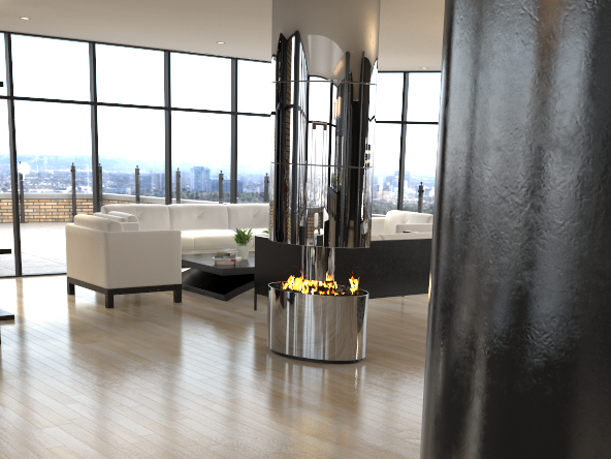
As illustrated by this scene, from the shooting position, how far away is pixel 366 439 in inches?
199

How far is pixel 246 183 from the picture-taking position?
506 inches

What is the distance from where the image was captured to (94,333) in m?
7.87

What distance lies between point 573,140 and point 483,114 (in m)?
0.20

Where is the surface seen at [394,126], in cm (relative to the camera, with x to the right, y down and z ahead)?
(131, -147, 1355)

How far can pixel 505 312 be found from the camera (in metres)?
1.87

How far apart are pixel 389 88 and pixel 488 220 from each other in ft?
38.9

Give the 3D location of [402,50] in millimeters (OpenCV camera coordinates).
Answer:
(1108, -2011, 10701)

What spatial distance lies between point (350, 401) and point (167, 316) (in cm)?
329

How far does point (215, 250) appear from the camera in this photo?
11.5 meters

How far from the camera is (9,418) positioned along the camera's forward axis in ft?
17.6

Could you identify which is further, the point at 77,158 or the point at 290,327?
the point at 77,158

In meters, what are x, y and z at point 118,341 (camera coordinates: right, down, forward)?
(-1.54, 0.92, 7.56)

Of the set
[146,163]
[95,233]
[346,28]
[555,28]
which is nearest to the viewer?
[555,28]

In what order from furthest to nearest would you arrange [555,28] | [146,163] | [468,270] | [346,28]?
[146,163]
[346,28]
[468,270]
[555,28]

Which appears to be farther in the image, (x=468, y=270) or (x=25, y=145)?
(x=25, y=145)

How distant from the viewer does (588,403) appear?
5.91ft

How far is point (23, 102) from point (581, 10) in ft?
32.8

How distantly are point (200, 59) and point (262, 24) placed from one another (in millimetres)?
3359

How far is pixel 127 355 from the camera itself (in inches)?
278

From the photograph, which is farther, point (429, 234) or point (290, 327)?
point (429, 234)

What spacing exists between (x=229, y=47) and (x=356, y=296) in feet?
17.3

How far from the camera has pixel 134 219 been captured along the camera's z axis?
1087cm
